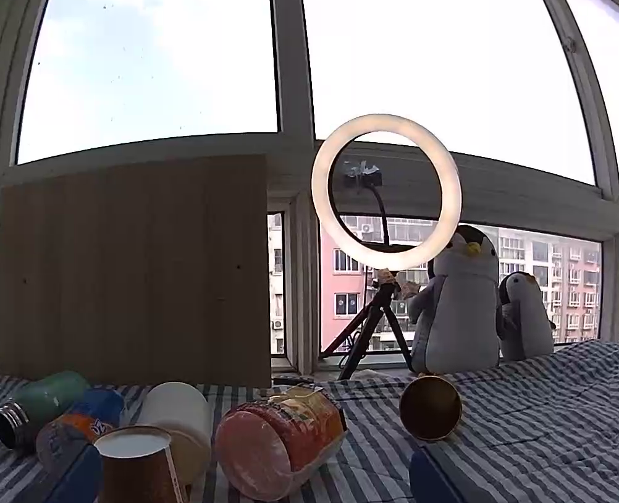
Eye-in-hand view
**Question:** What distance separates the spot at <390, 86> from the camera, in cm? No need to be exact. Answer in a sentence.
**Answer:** In this image, the depth of the spot at <390, 86> is roughly 77 centimetres.

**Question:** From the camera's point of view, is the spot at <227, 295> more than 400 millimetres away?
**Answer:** Yes

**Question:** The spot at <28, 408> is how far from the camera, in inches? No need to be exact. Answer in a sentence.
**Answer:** The spot at <28, 408> lies at roughly 11 inches from the camera.

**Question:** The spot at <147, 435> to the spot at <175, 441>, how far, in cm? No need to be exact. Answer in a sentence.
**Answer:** Between the spot at <147, 435> and the spot at <175, 441>, the distance is 8 centimetres.

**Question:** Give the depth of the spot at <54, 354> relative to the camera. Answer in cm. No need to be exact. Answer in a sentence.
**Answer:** The estimated depth of the spot at <54, 354> from the camera is 55 centimetres.

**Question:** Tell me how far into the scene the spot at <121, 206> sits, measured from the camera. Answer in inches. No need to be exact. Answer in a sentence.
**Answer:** Relative to the camera, the spot at <121, 206> sits at a depth of 24 inches.

